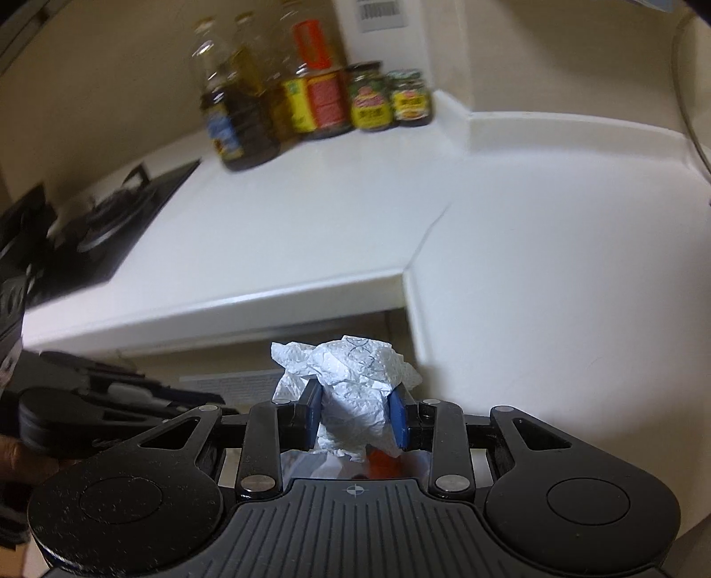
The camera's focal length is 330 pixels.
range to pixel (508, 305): 218 mm
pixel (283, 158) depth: 508 mm
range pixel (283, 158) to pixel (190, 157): 347 mm
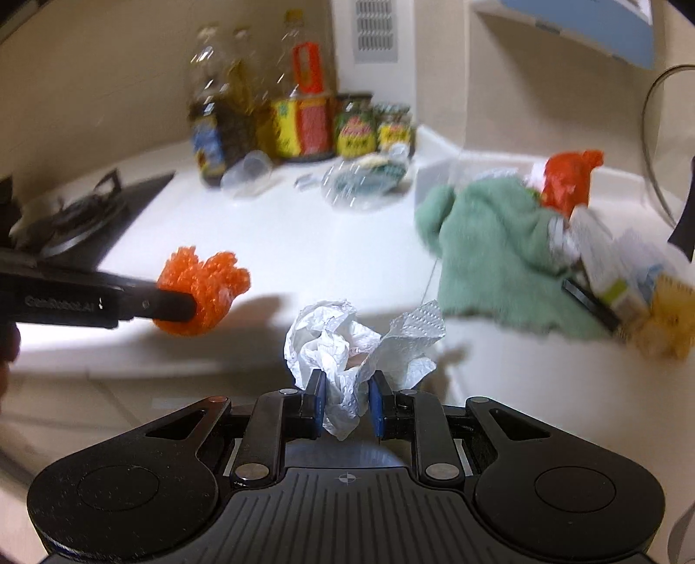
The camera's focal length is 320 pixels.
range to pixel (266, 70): 465 mm
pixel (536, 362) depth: 191 mm
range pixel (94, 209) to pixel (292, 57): 434 mm
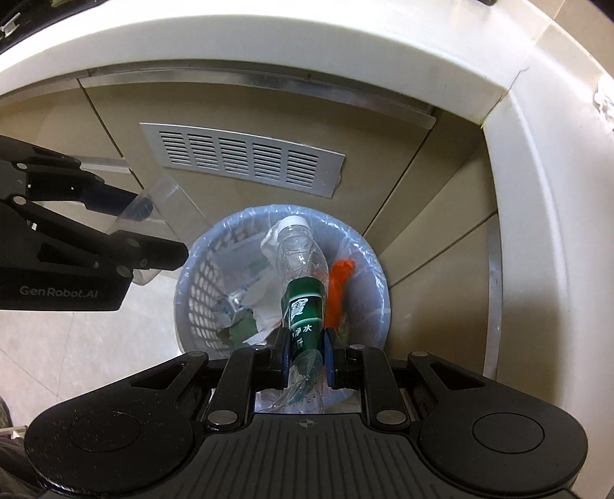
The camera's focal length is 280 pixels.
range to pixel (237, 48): 142 mm
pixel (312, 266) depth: 176 mm
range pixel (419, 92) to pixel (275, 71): 105 mm
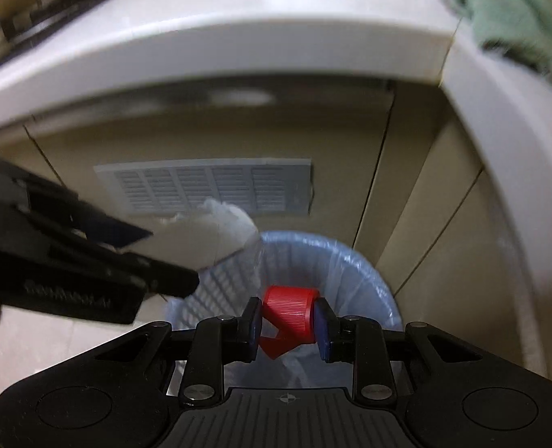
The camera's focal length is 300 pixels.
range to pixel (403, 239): 304 mm
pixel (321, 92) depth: 204 mm
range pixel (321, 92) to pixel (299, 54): 49 mm
